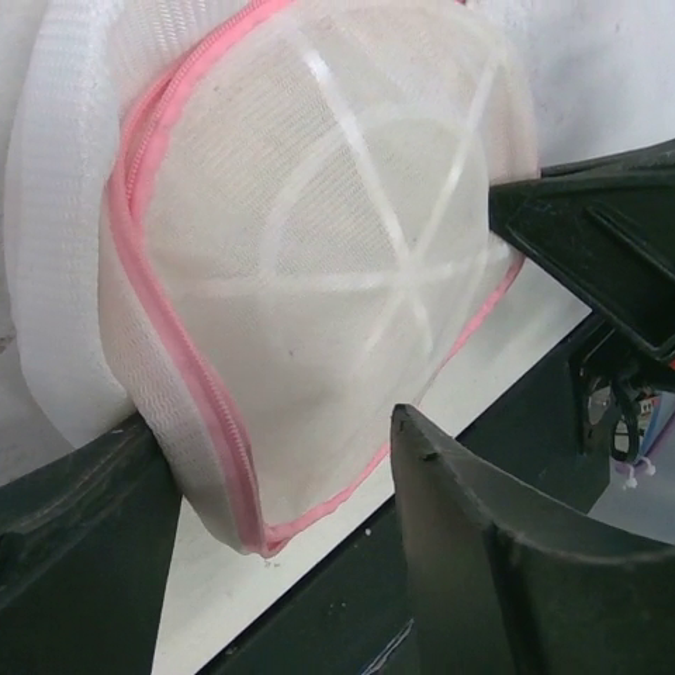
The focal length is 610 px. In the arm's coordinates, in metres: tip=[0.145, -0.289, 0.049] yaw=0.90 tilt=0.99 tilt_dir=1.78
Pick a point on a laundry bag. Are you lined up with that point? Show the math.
Laundry bag: at (305, 266)
Going straight down, the gripper lands at: (276, 411)
Error right in the image ≈ 0.006 m
Error up in the image ≈ 0.036 m
Image right, in the arm's axes = (cos(yaw), sin(yaw)) = (cos(0.90), sin(0.90)) = (0.622, 0.783)
Image up, in the arm's axes = (-sin(yaw), cos(yaw)) = (-0.783, 0.622)
Move = error right · image right + error up · image up = 0.006 · (0.622, 0.783) + 0.036 · (-0.783, 0.622) = (-0.024, 0.027) m
New position = tip + move = (0.145, -0.289) + (-0.024, 0.027) = (0.121, -0.262) m
Length of the move = √((-0.024)² + 0.027²) = 0.036 m
Lined up (within 0.02 m)? 0.036 ≥ 0.02, so no
